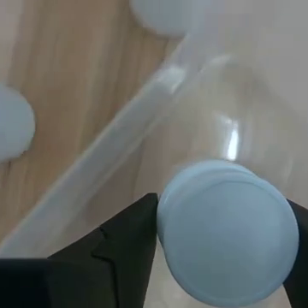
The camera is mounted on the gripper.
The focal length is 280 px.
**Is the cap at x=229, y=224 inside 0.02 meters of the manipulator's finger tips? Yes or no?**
No

